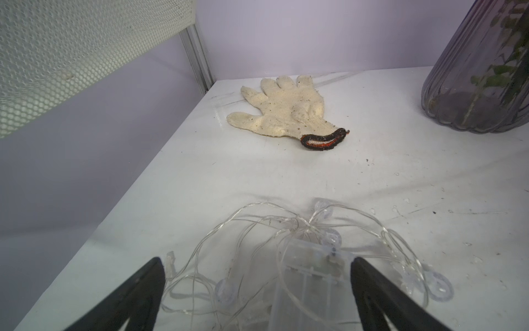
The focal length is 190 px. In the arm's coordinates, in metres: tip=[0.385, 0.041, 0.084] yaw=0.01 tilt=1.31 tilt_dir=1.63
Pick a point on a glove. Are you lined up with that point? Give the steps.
Glove: at (289, 105)
Going straight down, the gripper lands at: (276, 303)
Gap right in the picture ≈ 0.041 m
Gap up in the picture ≈ 0.247 m
Picture right, in the arm's axes = (cos(yaw), sin(yaw)) = (cos(0.01), sin(0.01)) = (1.000, 0.010)
Picture up, in the arm's axes = (-sin(yaw), cos(yaw)) = (-0.010, 1.000)
Move = gap right * picture right + gap up * picture up = 0.041 * (1.000, 0.010) + 0.247 * (-0.010, 1.000) = (0.039, 0.247) m
Goal = tip + move = (0.385, 0.041) + (0.039, 0.247) = (0.424, 0.288) m
Length of the move = sqrt(0.039^2 + 0.247^2) = 0.250 m
Lined up (within 0.02 m)? 0.250 >= 0.02, so no
